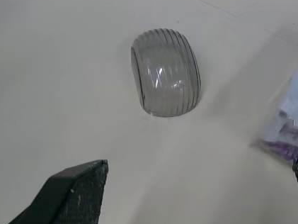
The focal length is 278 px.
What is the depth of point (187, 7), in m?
0.262
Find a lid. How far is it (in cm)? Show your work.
Location: (165, 72)
Endpoints: (156, 29), (176, 116)
Span in pixels = √((176 - 156)² + (116 - 29)²) = 89 px
Actual span ≈ 6.5 cm
Depth = focal length × actual span / span in pixels = 278 × 6.5 / 89 = 20.3 cm
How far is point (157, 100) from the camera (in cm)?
19.3
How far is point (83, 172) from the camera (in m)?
0.080
